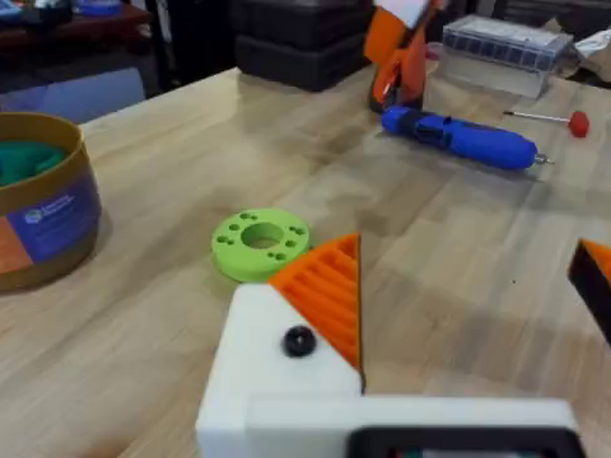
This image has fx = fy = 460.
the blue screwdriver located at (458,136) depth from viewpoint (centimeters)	58.2
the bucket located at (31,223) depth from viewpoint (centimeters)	34.0
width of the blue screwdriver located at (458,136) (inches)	1.7
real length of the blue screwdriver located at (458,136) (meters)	0.207
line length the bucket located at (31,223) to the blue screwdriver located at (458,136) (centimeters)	45.4
